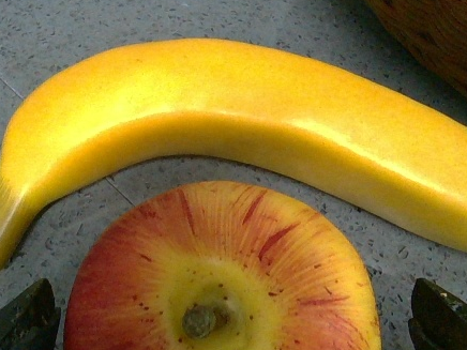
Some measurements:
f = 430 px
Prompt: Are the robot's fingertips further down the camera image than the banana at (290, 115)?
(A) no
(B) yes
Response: B

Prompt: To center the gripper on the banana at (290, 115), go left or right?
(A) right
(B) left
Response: A

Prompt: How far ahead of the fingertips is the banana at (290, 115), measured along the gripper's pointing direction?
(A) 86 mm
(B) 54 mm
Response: B

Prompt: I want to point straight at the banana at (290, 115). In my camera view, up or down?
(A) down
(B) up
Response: B

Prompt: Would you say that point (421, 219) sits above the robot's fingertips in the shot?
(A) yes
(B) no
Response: A

